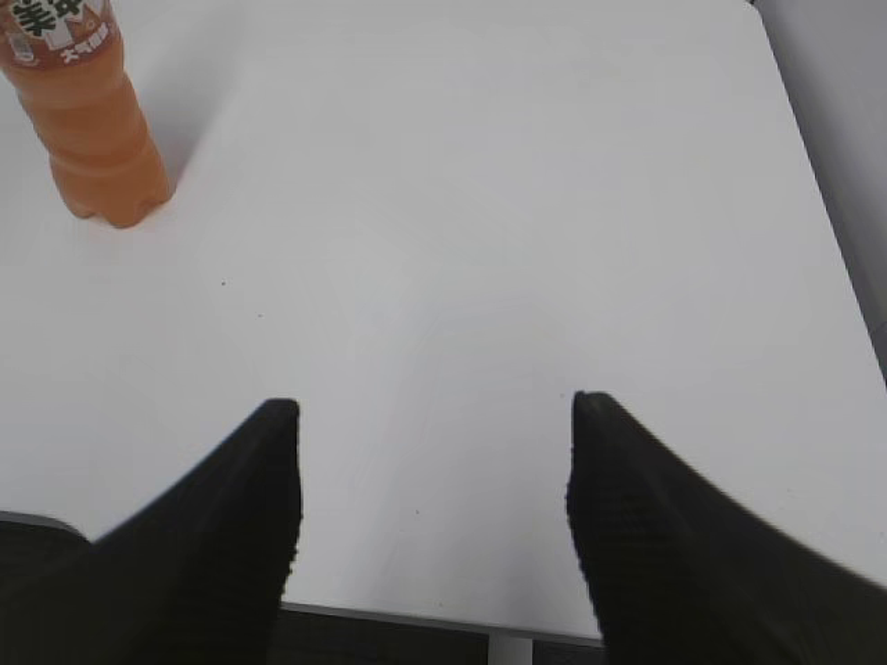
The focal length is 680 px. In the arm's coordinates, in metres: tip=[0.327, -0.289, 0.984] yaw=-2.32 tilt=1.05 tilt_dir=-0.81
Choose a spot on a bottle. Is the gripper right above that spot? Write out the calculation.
Bottle: pixel (60, 45)
Going straight down, the gripper lands at: (376, 656)
Gap right in the picture ≈ -0.165 m
Gap up in the picture ≈ 0.244 m
Picture right, in the arm's axes = (cos(yaw), sin(yaw)) = (cos(-2.32), sin(-2.32)) = (-0.681, -0.732)
Picture up, in the arm's axes = (-sin(yaw), cos(yaw)) = (0.732, -0.681)
Move = gap right · picture right + gap up · picture up = -0.165 · (-0.681, -0.732) + 0.244 · (0.732, -0.681) = (0.291, -0.045) m
New position = tip + move = (0.327, -0.289) + (0.291, -0.045) = (0.618, -0.334) m
Distance to move = √(0.291² + (-0.045)²) = 0.294 m
Lined up (within 0.02 m)? 0.294 ≥ 0.02, so no
